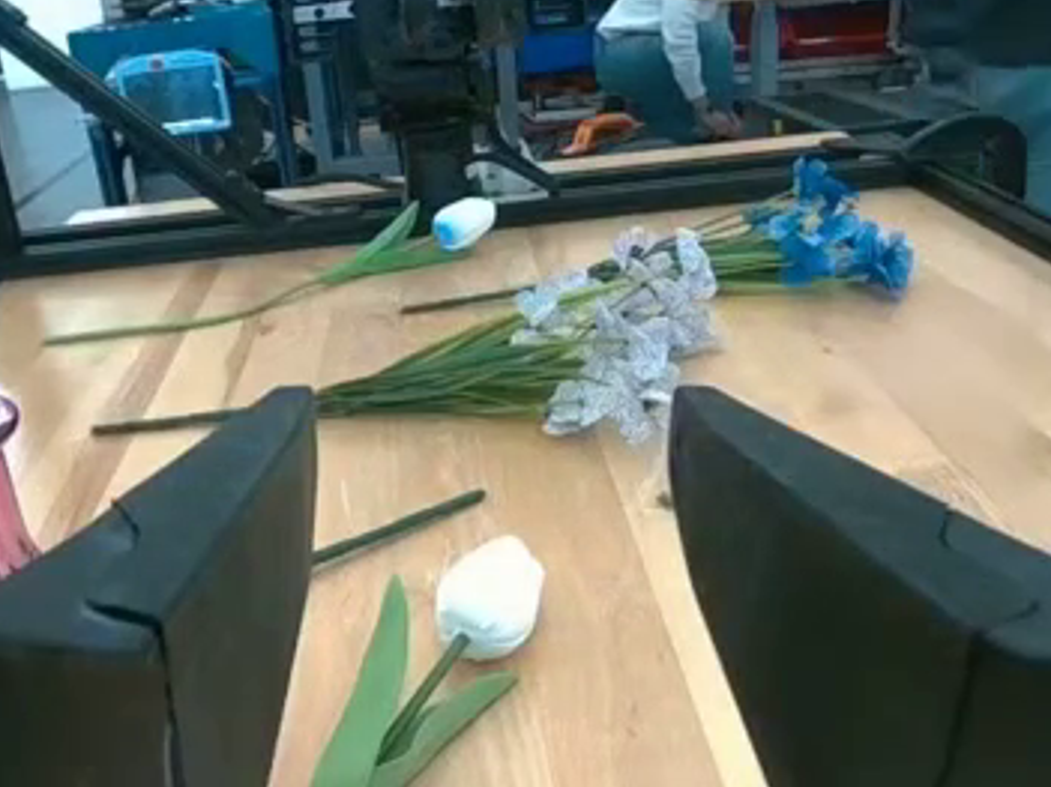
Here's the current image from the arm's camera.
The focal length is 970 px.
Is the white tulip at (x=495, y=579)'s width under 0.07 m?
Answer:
Yes
